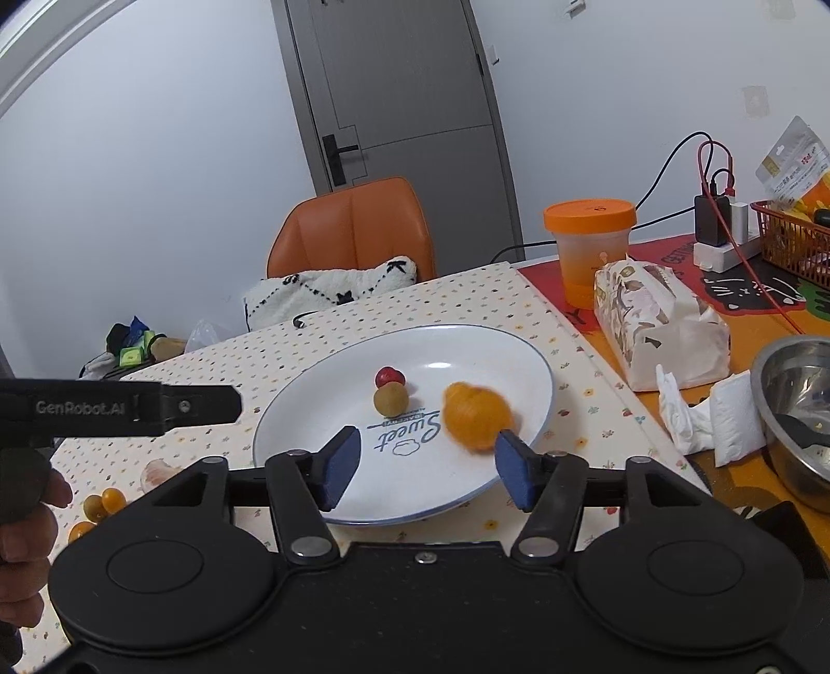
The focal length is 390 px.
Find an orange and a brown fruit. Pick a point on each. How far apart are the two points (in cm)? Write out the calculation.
Orange: pixel (476, 412), depth ≈ 21.8 cm
Brown fruit: pixel (390, 398), depth ≈ 28.1 cm
Offset across the image ≈ 5.5 cm
Depth offset = 28.1 − 21.8 = 6.3 cm
Total distance = √(offset across the image² + depth offset²) = √(5.5² + 6.3²) = 8.4 cm
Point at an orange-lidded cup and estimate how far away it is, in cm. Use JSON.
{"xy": [592, 230], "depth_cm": 34.0}
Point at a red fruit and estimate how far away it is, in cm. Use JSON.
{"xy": [387, 373], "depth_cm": 30.8}
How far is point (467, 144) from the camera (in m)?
1.584
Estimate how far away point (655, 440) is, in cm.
20.4
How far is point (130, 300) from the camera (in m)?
1.602
